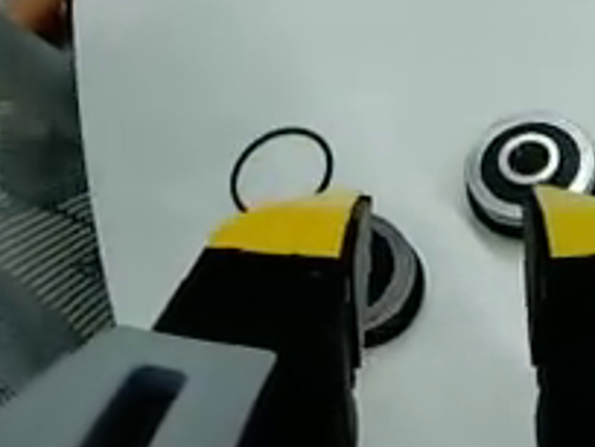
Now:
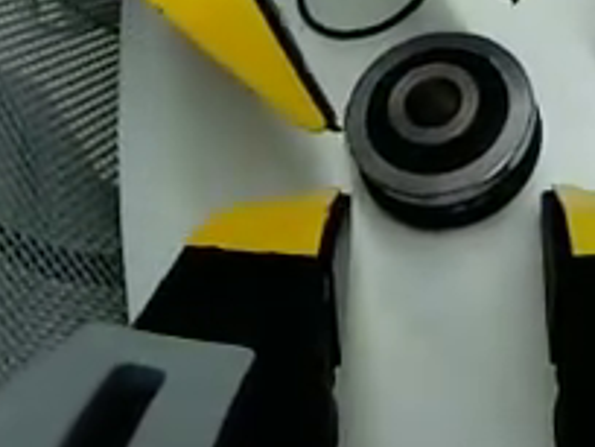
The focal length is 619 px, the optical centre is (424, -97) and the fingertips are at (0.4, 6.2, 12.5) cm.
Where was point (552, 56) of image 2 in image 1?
[424, 218]
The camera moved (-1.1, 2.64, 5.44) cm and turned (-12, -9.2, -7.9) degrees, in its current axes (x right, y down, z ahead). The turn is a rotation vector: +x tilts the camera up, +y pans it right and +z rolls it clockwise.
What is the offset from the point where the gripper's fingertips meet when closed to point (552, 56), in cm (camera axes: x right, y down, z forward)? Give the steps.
In image 1: (424, 218)
Lens distortion: too large to triangulate
Depth by eye ≈ 14.7 cm
Right of the camera ≈ 3.2 cm
Down from the camera ≈ 3.8 cm
Offset = (right, down, depth) - fingertips = (3.2, 3.8, 14.7) - (0.4, 6.2, 12.5) = (2.8, -2.4, 2.2) cm
Between the fingers? no
